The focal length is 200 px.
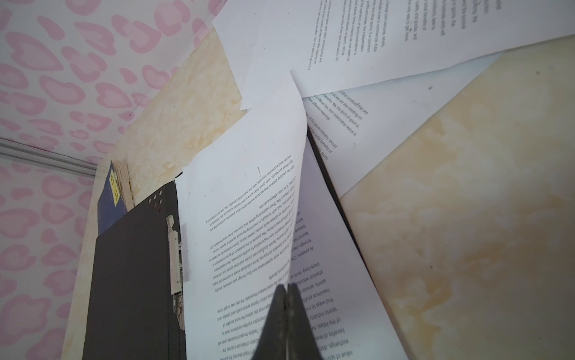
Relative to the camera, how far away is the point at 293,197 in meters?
0.194

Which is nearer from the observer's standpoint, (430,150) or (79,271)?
(430,150)

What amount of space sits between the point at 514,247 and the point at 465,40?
0.140 metres

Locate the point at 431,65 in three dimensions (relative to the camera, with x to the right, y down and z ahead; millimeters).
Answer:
(115, -86, 159)

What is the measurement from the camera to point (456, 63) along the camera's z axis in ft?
0.492

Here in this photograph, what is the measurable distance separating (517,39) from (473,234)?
12.6 centimetres

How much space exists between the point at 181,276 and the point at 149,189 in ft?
0.665

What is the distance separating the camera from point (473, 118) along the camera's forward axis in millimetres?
137

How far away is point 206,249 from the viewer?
24.0cm

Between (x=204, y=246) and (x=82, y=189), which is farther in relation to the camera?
(x=82, y=189)

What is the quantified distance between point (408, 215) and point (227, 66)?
13.09 inches

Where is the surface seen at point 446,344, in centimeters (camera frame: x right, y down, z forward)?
(9.4, 9.0, 11.7)

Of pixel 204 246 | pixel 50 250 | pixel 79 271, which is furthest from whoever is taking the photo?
pixel 50 250

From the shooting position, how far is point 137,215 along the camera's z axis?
35.2 cm

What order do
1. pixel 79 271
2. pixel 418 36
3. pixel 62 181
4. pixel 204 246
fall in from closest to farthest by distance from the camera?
1. pixel 418 36
2. pixel 204 246
3. pixel 79 271
4. pixel 62 181

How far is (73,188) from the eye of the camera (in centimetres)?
60.9

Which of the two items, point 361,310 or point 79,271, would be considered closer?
point 361,310

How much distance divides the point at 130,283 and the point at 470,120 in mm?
448

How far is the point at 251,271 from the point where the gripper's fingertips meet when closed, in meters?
0.115

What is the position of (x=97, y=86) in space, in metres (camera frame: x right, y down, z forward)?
(-0.446, -0.209, 0.474)

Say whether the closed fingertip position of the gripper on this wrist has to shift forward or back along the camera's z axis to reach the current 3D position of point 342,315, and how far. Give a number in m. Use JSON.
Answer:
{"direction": "forward", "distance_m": 0.054}

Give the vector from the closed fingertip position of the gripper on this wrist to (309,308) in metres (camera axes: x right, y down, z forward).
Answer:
(0.020, 0.046, 0.068)

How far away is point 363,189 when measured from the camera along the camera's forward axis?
0.165m

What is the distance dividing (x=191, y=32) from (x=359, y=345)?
56.9 cm

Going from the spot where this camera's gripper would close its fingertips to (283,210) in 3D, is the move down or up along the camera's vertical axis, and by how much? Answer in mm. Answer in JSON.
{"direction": "up", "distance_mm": 24}

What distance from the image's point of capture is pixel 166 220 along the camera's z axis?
277mm

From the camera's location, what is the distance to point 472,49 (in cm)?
14.7
